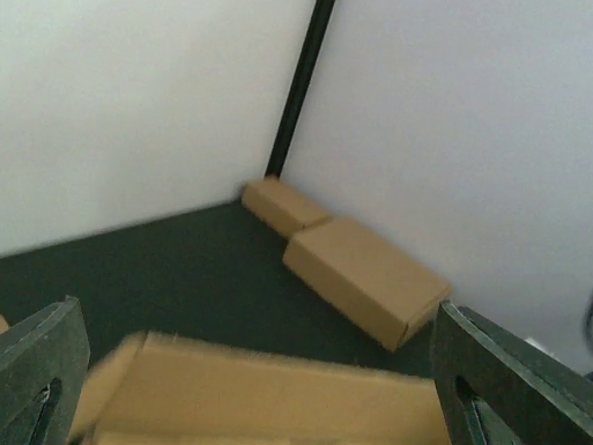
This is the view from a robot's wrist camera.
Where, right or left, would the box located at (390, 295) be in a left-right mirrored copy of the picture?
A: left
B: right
A
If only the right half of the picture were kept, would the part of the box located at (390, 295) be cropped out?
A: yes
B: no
B
